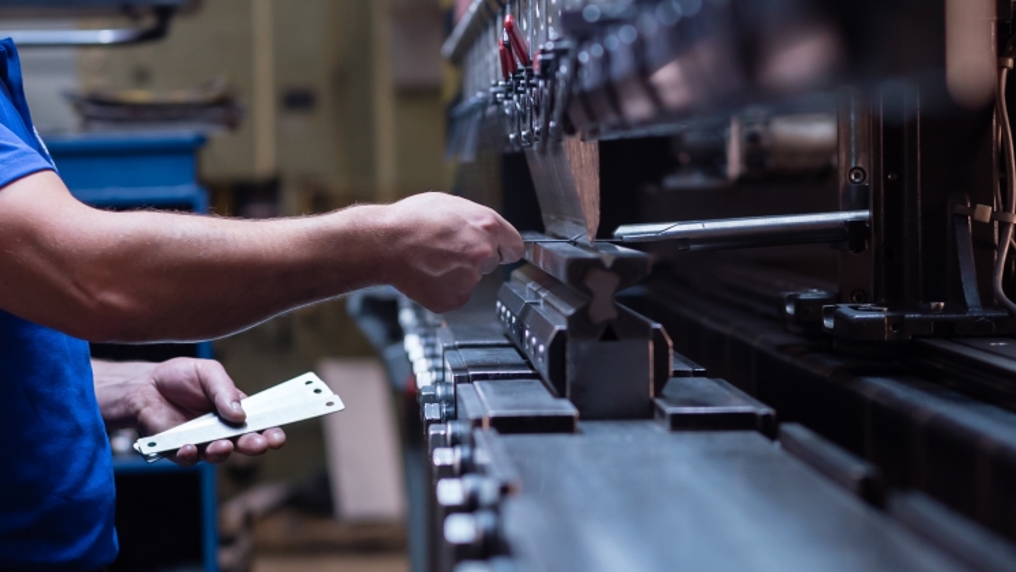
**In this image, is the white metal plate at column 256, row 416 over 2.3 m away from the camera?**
No.

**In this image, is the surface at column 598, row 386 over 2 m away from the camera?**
No.

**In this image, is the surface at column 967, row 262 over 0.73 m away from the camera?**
Yes.

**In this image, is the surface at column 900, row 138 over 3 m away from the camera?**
No.

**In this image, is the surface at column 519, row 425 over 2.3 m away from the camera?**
No.

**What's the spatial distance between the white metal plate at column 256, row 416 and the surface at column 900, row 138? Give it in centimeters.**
Just about 50.8 cm.

